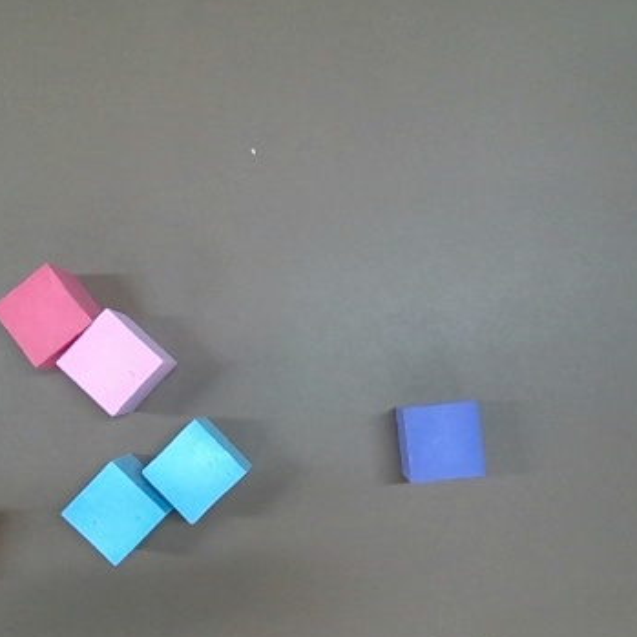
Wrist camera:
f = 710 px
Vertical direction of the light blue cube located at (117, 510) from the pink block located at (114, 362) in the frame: down
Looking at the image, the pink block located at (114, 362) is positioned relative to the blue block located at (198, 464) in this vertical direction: up.
